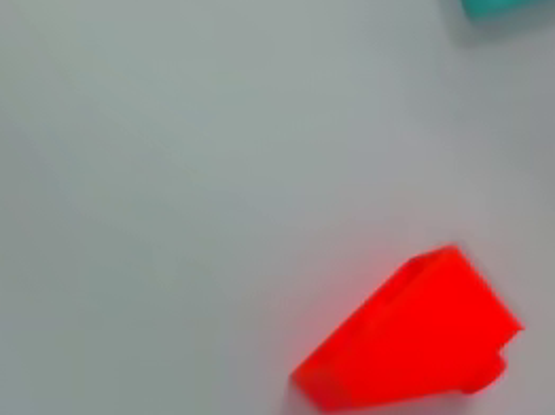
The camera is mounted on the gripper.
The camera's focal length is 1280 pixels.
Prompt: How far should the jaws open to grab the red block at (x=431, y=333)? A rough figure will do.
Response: Looks like 21 millimeters.

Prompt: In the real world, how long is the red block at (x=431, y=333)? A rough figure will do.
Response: About 31 millimeters.

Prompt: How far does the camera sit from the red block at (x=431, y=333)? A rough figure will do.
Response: About 215 millimeters from the camera.

